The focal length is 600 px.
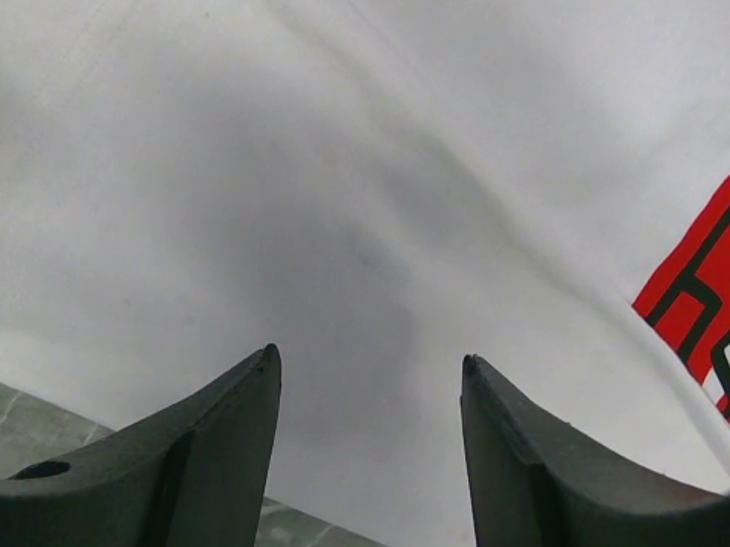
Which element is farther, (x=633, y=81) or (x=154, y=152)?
(x=633, y=81)

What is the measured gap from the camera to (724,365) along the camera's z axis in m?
0.253

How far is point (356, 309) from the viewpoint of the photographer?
0.629 feet

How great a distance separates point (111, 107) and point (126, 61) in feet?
0.039

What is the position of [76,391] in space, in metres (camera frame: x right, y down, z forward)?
(-0.083, 0.034, 0.174)

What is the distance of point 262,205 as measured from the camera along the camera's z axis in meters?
0.173

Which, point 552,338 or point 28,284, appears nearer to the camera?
point 28,284

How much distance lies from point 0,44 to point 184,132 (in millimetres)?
44

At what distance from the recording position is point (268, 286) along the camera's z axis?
181 mm

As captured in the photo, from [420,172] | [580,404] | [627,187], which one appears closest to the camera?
[420,172]

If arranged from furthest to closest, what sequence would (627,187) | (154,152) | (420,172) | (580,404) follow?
(580,404) > (627,187) > (420,172) > (154,152)

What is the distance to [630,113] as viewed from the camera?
0.654 ft

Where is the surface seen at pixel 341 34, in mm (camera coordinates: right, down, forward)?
(-6, -65, 165)

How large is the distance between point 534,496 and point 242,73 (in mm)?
131

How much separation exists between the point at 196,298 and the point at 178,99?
5.5 cm

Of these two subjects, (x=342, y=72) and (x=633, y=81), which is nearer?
(x=342, y=72)

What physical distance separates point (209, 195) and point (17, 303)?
0.058 m

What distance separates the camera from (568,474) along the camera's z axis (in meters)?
0.074

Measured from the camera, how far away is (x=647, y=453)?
0.254 meters

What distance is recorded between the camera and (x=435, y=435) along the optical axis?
0.217 meters

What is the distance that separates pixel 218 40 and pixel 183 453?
113 mm

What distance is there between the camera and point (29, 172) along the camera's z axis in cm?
15.4

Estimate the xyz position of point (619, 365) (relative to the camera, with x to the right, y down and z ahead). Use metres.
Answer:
(0.102, 0.037, 0.233)
